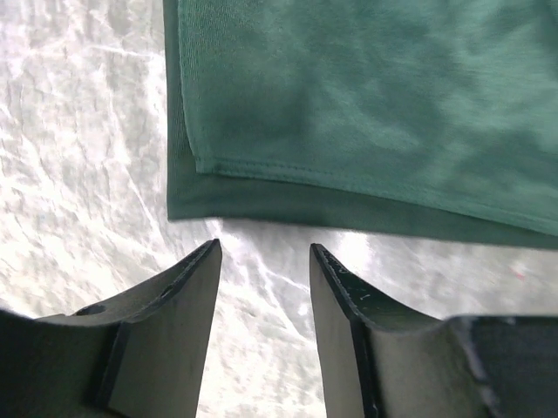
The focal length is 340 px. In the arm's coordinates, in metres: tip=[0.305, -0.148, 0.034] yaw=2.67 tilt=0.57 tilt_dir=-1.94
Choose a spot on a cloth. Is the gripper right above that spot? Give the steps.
Cloth: at (399, 117)
Spot straight below the gripper: (269, 231)
Offset right in the picture ~ 0.057 m
Offset up in the picture ~ 0.057 m
Picture right, in the arm's axes = (cos(yaw), sin(yaw)) = (cos(2.67), sin(2.67)) = (-0.891, 0.454)
Picture up, in the arm's axes = (-sin(yaw), cos(yaw)) = (-0.454, -0.891)
Move = offset right * picture right + offset up * picture up = 0.057 * (-0.891, 0.454) + 0.057 * (-0.454, -0.891) = (-0.077, -0.025) m
New position = tip + move = (0.305, -0.148) + (-0.077, -0.025) = (0.228, -0.173) m
Length of the move = sqrt((-0.077)**2 + (-0.025)**2) = 0.081 m
Lined up (within 0.02 m)? 0.081 >= 0.02, so no
